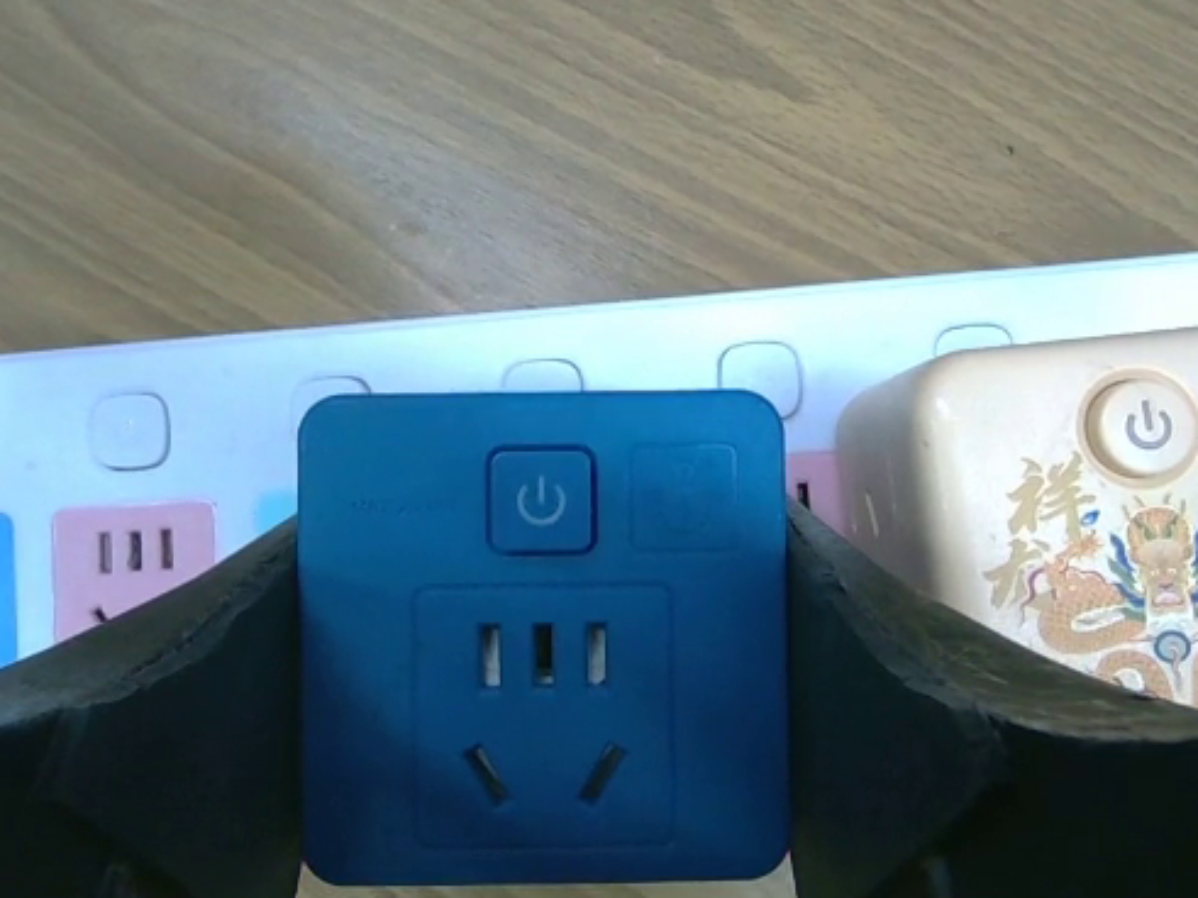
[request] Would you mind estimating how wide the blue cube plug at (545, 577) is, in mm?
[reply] Approximately 55 mm.
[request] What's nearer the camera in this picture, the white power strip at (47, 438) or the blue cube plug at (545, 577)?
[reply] the blue cube plug
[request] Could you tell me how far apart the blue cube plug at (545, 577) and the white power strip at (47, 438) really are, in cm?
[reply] It comes to 12.3 cm.
